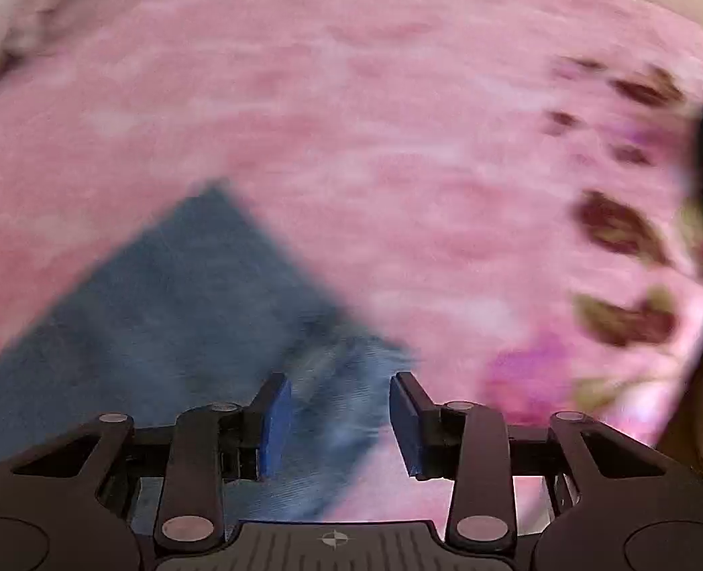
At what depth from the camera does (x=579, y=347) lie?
0.221m

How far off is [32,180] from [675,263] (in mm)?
545

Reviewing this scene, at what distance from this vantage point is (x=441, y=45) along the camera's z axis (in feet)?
1.262

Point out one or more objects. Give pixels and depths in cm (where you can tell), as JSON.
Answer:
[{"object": "jeans", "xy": [175, 309]}, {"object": "blanket", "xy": [369, 102], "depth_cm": 36.1}]

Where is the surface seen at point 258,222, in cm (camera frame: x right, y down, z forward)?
(-6.0, -4.0, 31.7)

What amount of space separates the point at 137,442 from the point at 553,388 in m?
0.188

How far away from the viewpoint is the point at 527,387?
21.8cm

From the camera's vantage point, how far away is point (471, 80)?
348 mm

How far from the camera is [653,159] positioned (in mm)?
269

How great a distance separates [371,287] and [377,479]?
104mm

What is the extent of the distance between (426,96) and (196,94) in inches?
8.82

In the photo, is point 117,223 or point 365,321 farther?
point 117,223

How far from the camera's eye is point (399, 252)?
27.7 centimetres

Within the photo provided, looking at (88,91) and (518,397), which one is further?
(88,91)

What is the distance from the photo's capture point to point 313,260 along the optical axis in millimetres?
289

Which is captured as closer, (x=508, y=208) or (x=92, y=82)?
(x=508, y=208)

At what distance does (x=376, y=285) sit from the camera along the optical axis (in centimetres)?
26.8

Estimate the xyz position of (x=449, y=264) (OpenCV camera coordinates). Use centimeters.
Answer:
(5.2, -1.1, 26.3)
